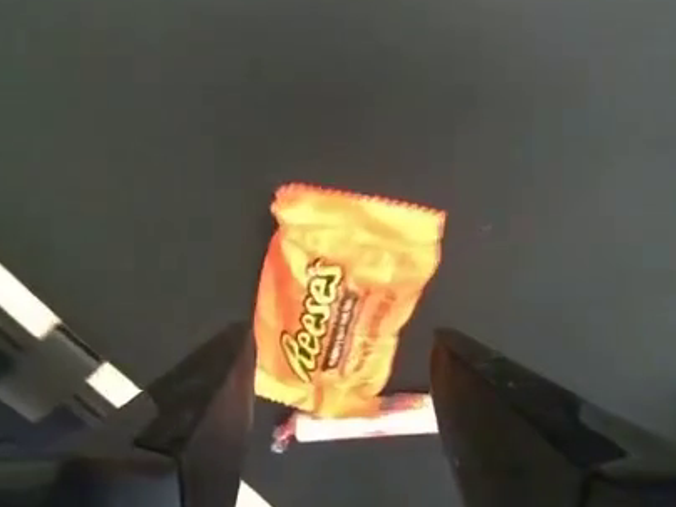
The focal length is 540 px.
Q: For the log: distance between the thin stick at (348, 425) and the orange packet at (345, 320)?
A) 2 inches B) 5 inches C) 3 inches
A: A
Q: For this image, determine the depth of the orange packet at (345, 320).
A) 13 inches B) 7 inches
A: B
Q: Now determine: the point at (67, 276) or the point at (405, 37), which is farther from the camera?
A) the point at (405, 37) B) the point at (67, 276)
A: B
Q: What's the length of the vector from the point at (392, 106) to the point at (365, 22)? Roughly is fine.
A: 1 inch
